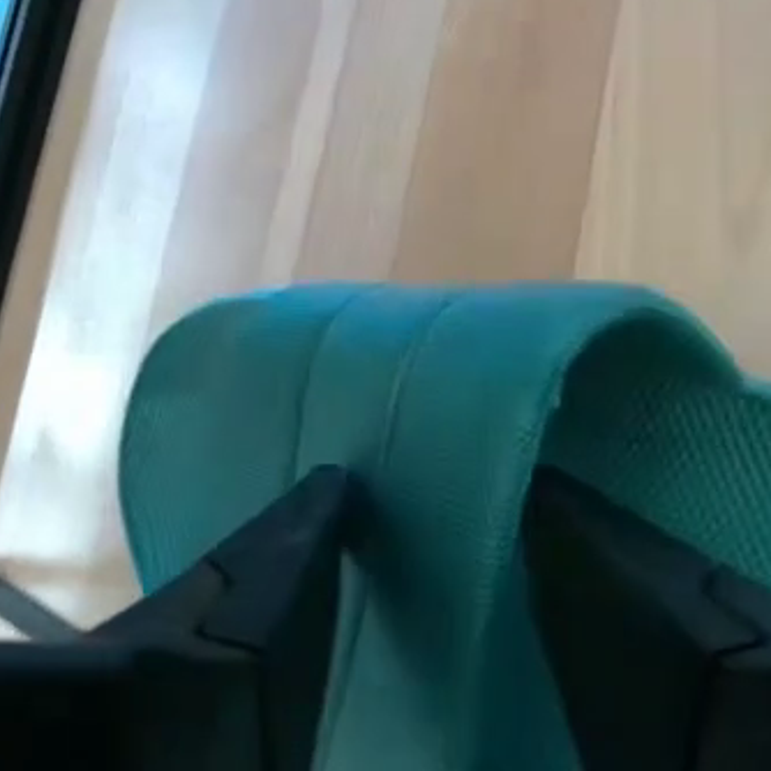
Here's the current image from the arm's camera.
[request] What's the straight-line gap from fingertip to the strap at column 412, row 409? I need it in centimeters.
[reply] I'd put it at 1.7 centimeters.
